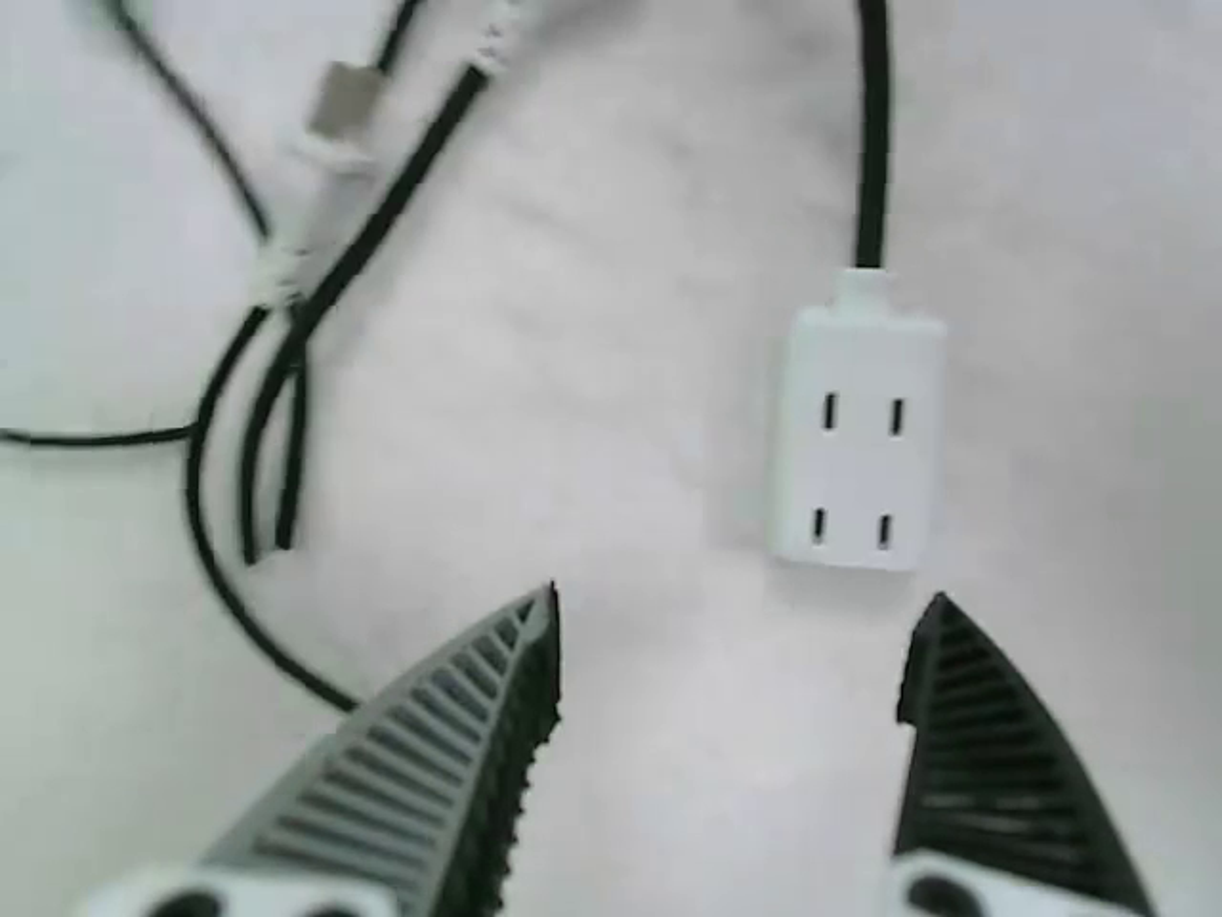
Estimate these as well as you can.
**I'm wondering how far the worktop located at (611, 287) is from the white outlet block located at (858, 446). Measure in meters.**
Roughly 0.061 m in a straight line.

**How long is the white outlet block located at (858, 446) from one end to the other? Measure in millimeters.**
It measures roughly 61 mm.

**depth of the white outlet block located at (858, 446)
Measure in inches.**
Roughly 7.0 in.

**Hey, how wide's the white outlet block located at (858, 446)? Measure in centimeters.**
Somewhere near 3.3 cm.

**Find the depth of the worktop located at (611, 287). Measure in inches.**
Maybe 7.2 in.

